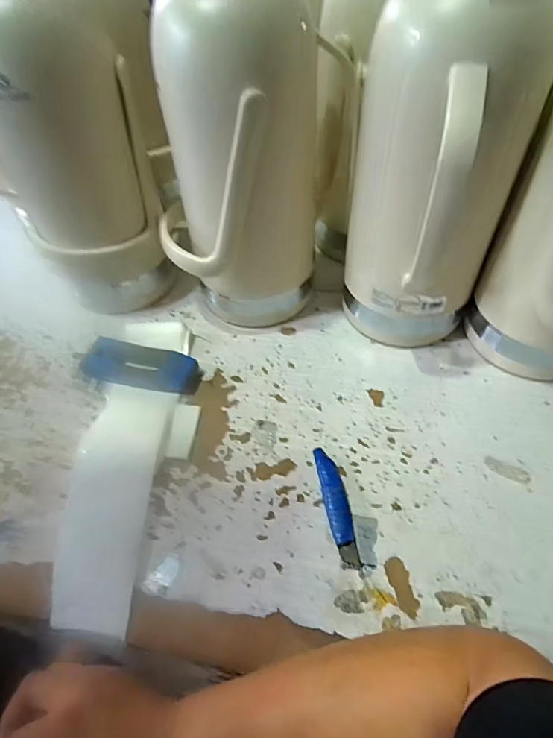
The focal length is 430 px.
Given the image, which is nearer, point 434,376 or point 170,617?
point 170,617

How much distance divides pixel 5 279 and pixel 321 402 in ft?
1.824

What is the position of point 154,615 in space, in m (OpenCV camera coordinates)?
(-0.105, 0.212, 0.367)

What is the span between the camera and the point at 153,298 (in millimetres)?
613

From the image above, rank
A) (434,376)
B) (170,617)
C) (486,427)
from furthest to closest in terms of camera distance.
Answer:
(434,376), (486,427), (170,617)

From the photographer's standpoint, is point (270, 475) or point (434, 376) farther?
point (434, 376)

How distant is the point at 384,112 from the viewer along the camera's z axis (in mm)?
366

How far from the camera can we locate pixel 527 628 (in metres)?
0.345

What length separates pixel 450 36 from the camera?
315 millimetres

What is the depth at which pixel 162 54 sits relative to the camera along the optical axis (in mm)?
374

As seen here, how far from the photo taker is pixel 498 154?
35.5cm

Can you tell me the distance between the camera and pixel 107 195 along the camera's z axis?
0.483 metres

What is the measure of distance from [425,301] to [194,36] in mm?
336

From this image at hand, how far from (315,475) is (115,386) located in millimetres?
262

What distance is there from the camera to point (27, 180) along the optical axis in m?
0.478

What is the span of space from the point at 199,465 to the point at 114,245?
289mm

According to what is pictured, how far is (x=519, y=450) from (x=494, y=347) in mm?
130

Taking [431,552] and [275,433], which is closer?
[431,552]

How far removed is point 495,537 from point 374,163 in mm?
367

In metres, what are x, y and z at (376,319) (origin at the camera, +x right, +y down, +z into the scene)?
(0.128, -0.063, 0.545)

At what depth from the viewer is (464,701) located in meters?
0.264

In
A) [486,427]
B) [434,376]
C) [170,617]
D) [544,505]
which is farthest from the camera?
[434,376]

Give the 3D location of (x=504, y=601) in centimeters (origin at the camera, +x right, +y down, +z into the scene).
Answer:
(19.2, 19.5, 35.9)
